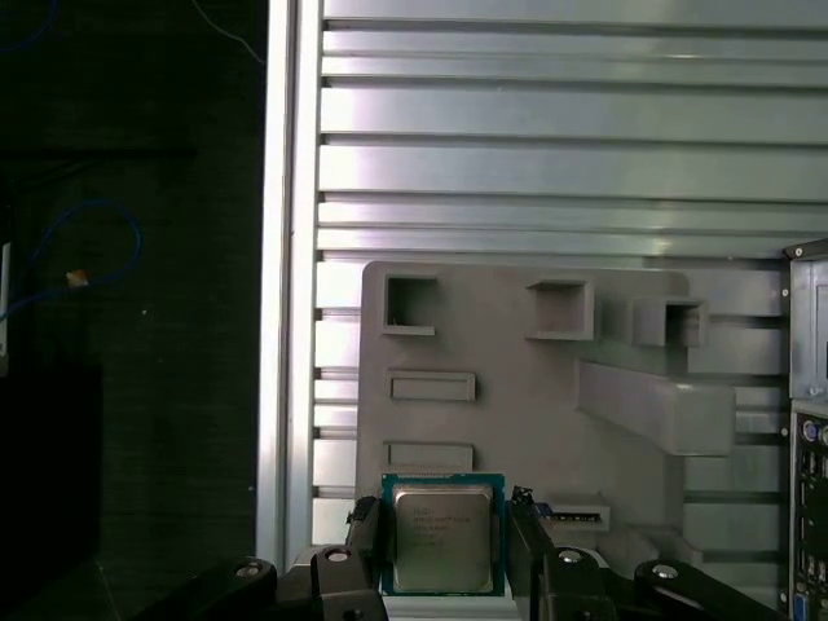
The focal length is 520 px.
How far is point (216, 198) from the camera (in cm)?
120.6
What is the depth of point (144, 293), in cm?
120.6
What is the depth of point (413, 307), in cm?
34.2
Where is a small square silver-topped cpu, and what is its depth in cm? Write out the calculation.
Location: (444, 520)
Endpoints: (442, 485), (442, 593)
Span in the image = 593 − 485 = 108 px
Physical span ≈ 2.9 cm
Distance from the camera = focal length × physical span / span in the image = 520 × 2.9 / 108 = 14.0 cm
